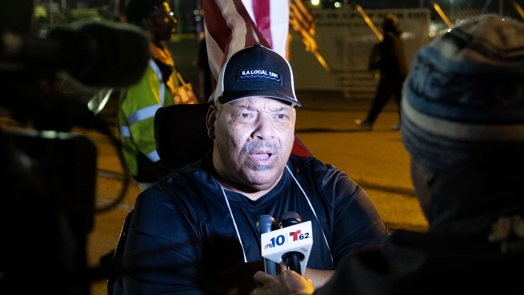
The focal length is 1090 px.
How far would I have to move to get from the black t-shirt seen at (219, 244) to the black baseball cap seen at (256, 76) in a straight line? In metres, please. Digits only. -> 0.40
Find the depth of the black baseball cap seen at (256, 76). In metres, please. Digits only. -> 2.51
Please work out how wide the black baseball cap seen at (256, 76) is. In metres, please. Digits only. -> 0.16
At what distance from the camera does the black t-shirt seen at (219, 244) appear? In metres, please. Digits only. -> 2.41
